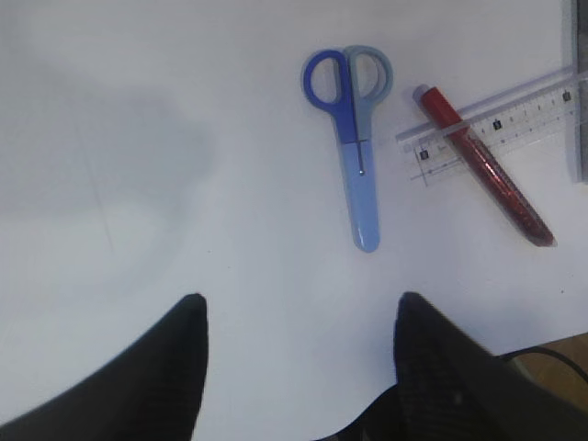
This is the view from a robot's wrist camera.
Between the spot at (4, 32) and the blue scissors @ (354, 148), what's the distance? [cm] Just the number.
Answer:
19.7
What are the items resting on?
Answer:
A plain white surface
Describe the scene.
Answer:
A pair of scissors with a blue blade cover lies beside a dark red, pen-like object and a clear ruler. Part of a grey object shows at the upper right edge, and a black cable runs near the lower right. Two dark, blurry gripper fingers reach in from the bottom.
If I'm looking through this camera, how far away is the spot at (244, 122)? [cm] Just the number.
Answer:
26.2
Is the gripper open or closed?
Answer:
The gripper is open.
